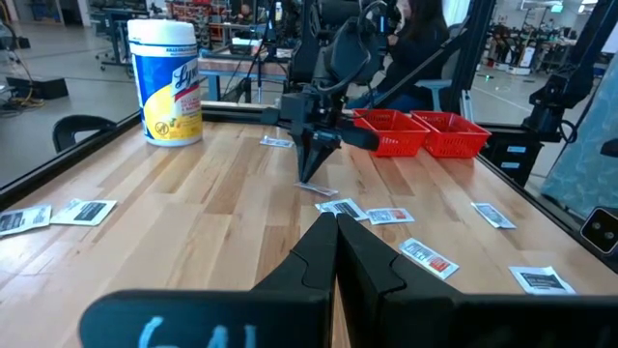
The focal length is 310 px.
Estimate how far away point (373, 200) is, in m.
0.462
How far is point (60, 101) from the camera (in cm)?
331.3
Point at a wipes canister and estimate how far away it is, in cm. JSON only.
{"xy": [161, 39], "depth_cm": 50.1}
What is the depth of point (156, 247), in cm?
34.1
